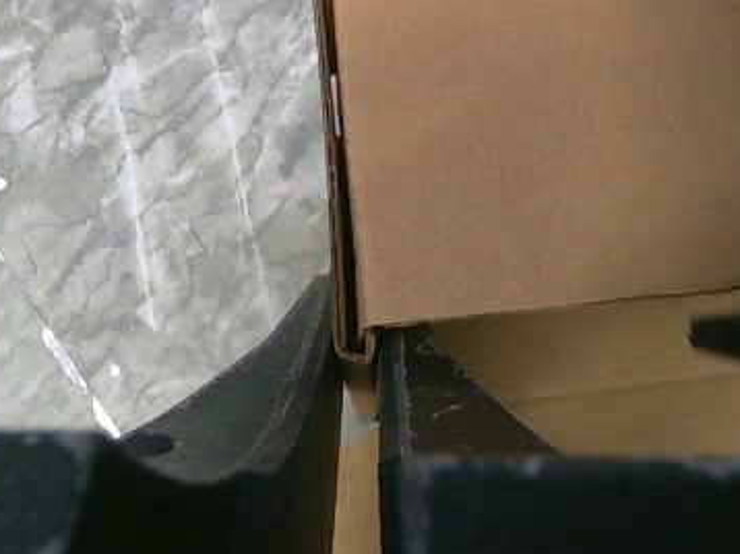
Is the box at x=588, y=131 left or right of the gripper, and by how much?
Roughly 3.3 centimetres right.
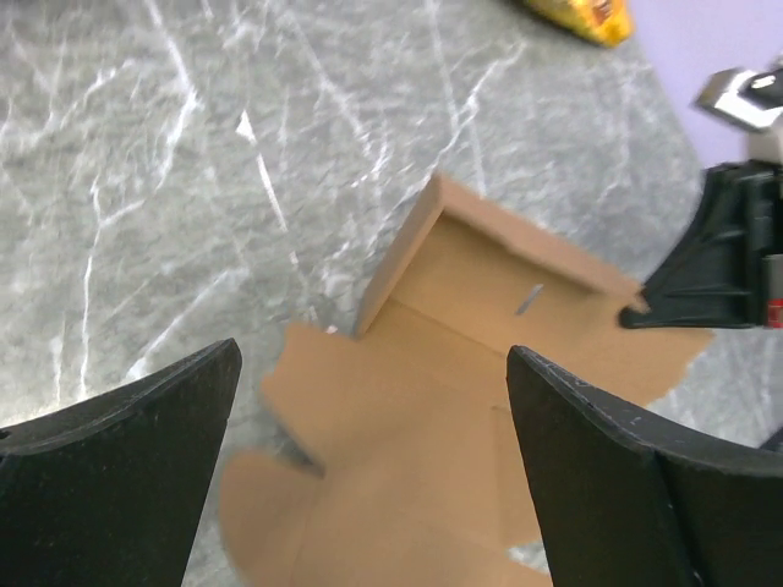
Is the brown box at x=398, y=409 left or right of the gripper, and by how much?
Roughly 1.1 centimetres right.
